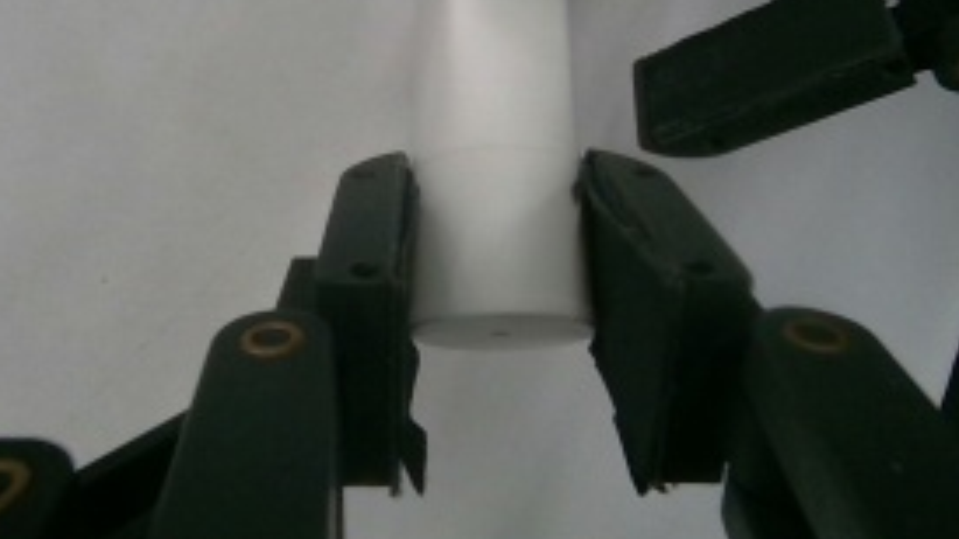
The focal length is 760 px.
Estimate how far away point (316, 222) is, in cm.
16.5
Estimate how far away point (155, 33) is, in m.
0.169
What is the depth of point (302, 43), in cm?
17.3
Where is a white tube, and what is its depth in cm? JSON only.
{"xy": [502, 281], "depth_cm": 7.8}
